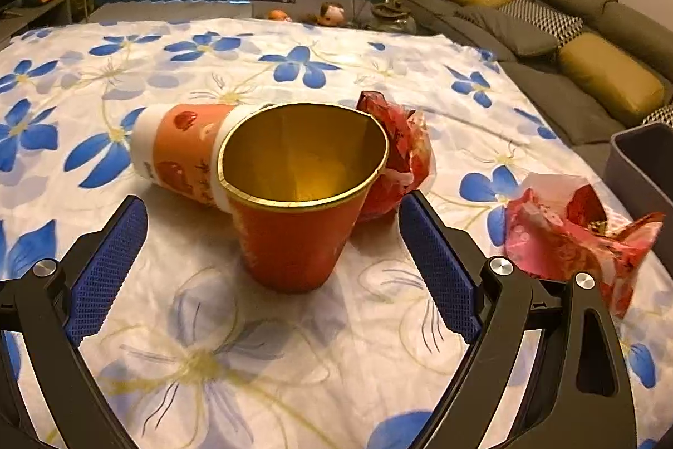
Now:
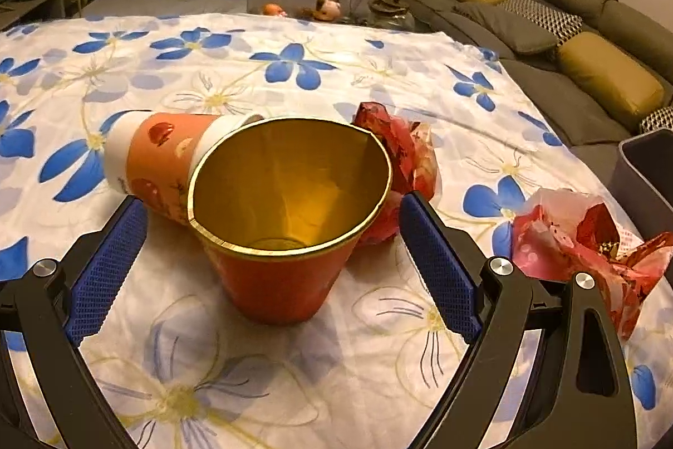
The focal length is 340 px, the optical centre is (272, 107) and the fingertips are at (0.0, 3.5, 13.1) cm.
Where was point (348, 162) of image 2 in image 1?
[351, 142]
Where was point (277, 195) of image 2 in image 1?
[289, 174]
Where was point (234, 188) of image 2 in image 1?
[253, 165]
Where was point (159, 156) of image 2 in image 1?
[184, 139]
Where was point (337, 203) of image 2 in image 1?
[341, 179]
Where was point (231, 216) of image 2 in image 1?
[251, 189]
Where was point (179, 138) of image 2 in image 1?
[203, 124]
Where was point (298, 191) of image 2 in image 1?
[307, 171]
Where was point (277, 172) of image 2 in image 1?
[290, 152]
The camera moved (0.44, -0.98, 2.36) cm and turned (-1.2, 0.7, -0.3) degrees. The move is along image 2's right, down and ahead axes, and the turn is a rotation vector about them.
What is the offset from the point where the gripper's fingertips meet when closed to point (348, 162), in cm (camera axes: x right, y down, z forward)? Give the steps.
In image 1: (351, 142)
Lens distortion: small
Corrected for the turn = (351, 142) rotated by (1.2, -0.7, 0.3) degrees = (346, 135)
Shift in y = 135 - 162 = -27 px
Pixels from centre = 135 - 107 = 28 px
Depth = (focal length * move down - pixels from centre * move ahead) / shift = (340 * (-0.98) - 28 * 2.36) / (-27) = (-333.2 - 66.08) / (-27) = -399.28 / (-27) = 14.8 cm
Right of the camera = (x - centre x) * depth / focal length = (348 - 272) * 14.8 / 340 = 3.3 cm
Down from the camera = (y - centre y) * depth / focal length = (162 - 107) * 14.8 / 340 = 2.4 cm
Offset = (right, down, depth) - fingertips = (3.3, 2.4, 14.8) - (0.0, 3.5, 13.1) = (3.3, -1.1, 1.7) cm
Between the fingers? no
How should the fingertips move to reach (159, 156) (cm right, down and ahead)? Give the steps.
In image 1: (184, 139)
Lens distortion: small
Corrected for the turn = (184, 139) rotated by (1.2, -0.7, 0.3) degrees = (180, 131)
Shift in y = 131 - 156 = -25 px
Pixels from centre = 131 - 107 = 24 px
Depth = (focal length * move down - pixels from centre * move ahead) / shift = (340 * (-0.98) - 24 * 2.36) / (-25) = (-333.2 - 56.64) / (-25) = -389.84 / (-25) = 15.6 cm
Right of the camera ≈ -5.4 cm
Down from the camera ≈ 2.3 cm
Offset = (right, down, depth) - fingertips = (-5.4, 2.3, 15.6) - (0.0, 3.5, 13.1) = (-5.4, -1.2, 2.5) cm
Between the fingers? no
